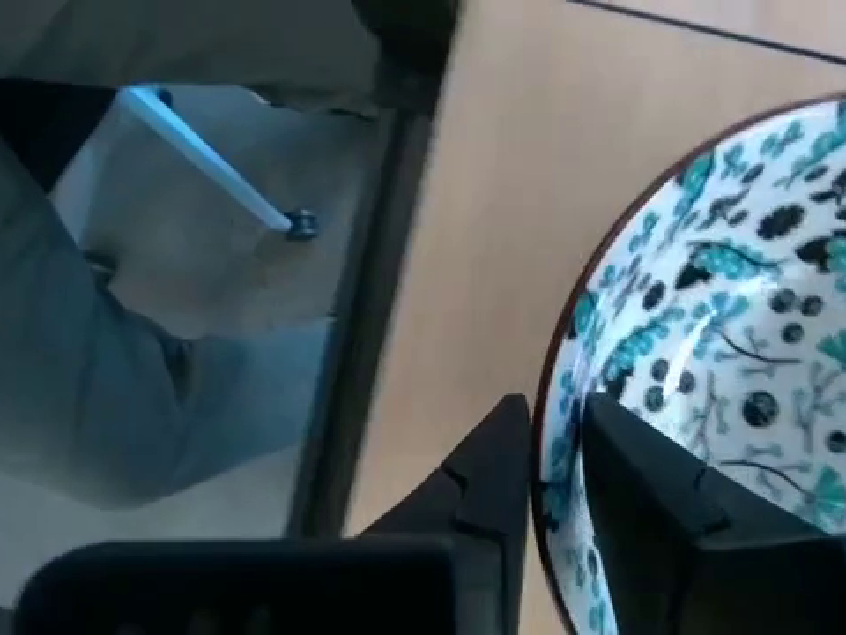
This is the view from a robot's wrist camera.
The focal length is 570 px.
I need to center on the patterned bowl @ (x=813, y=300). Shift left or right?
Right.
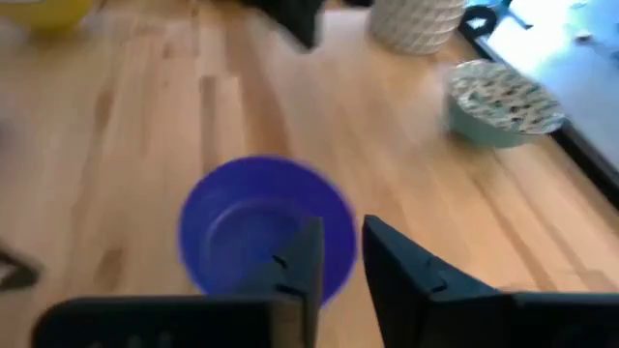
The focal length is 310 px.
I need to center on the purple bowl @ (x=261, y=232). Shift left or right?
Left.
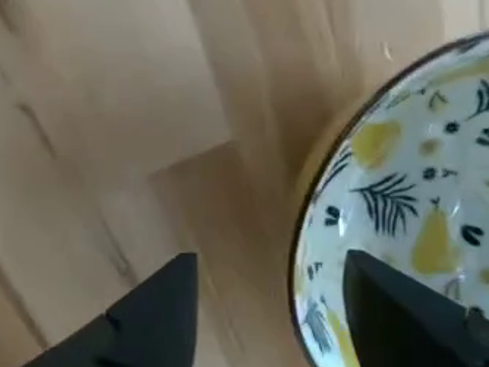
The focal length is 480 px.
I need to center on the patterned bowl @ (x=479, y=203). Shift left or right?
Right.
